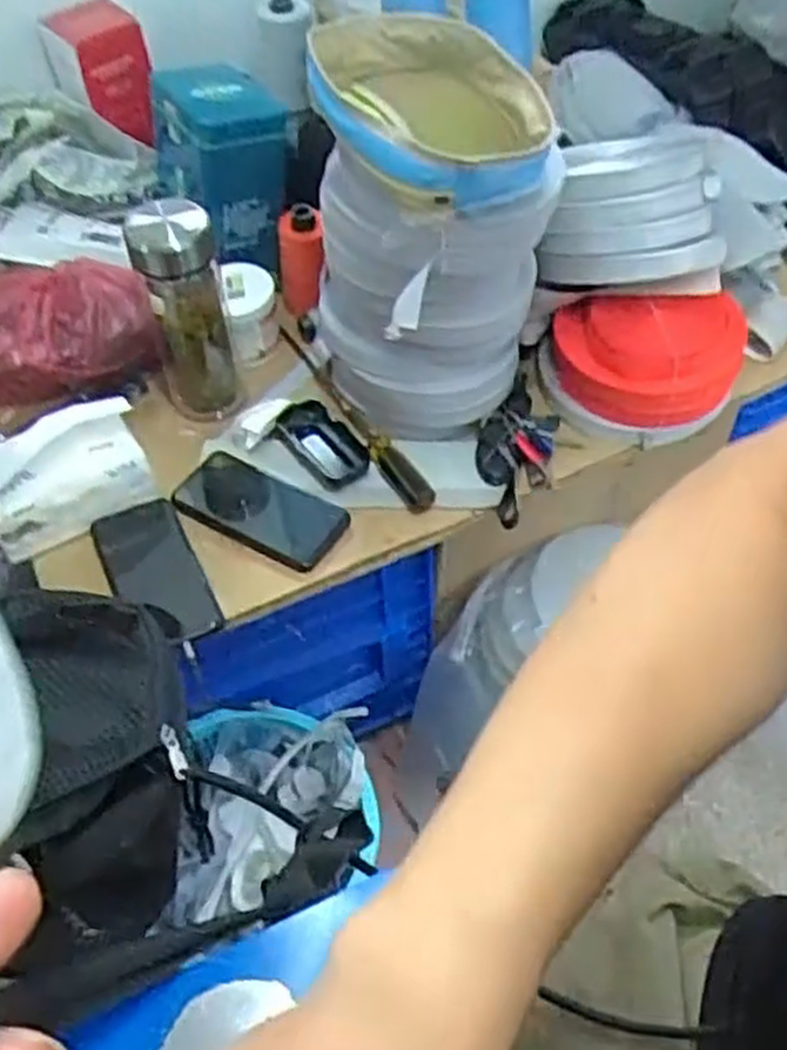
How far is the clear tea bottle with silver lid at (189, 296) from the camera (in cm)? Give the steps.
Edge pixels: (162, 199), (206, 421)
True size ≈ 22.0 cm
Size in pixels = √((206 - 162)² + (421 - 199)²) = 226 px
Focal length ≈ 930 px
Depth = focal length × true size / size in pixels = 930 × 22.0 / 226 = 90.5 cm
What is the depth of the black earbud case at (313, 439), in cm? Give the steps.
Edge pixels: (283, 408), (360, 478)
True size ≈ 10.2 cm
Size in pixels = √((360 - 283)² + (478 - 408)²) = 104 px
Depth = focal length × true size / size in pixels = 930 × 10.2 / 104 = 91.2 cm
